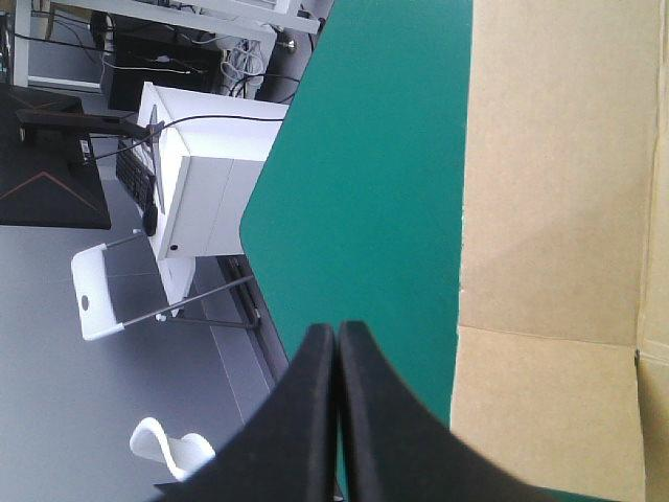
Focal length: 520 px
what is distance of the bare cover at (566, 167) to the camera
11.7 inches

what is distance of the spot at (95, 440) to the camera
83.1 inches

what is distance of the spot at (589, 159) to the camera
11.5 inches

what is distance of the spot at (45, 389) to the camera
85.1 inches

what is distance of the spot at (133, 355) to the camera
94.7 inches

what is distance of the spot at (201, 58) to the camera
96.3 inches

